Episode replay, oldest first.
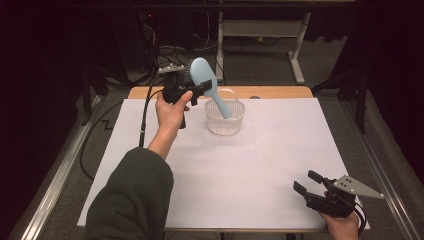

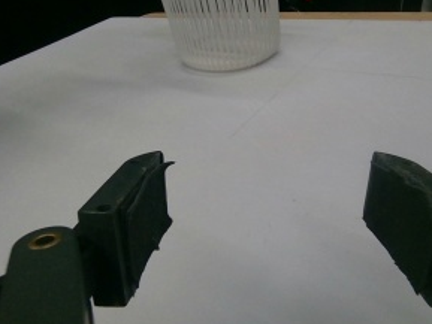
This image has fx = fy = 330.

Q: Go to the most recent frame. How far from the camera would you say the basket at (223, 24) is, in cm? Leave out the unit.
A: 31.8
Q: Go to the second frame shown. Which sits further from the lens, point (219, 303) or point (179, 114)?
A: point (179, 114)
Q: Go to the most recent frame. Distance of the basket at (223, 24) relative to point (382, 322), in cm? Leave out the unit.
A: 28.3
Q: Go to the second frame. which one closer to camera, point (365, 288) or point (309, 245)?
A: point (365, 288)
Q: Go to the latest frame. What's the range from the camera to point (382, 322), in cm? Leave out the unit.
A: 12.7
